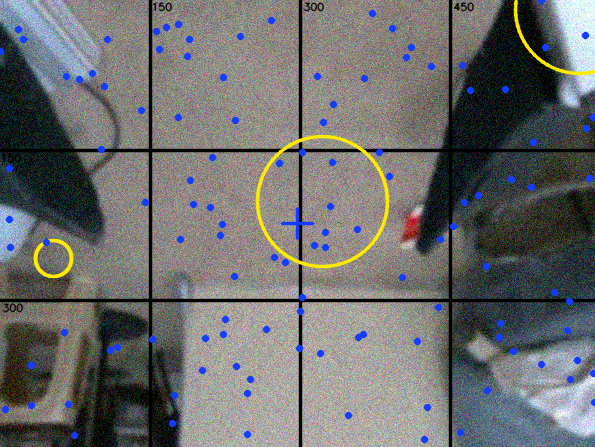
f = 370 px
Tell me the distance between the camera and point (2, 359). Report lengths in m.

1.28 m.

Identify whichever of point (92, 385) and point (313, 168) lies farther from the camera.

Point (92, 385).

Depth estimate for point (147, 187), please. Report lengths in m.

0.97 m.

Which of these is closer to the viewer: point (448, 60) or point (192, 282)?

Point (448, 60).

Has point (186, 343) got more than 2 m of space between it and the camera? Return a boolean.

False

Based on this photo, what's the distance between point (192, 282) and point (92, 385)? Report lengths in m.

1.83 m.

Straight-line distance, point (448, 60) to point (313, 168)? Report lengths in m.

0.37 m.

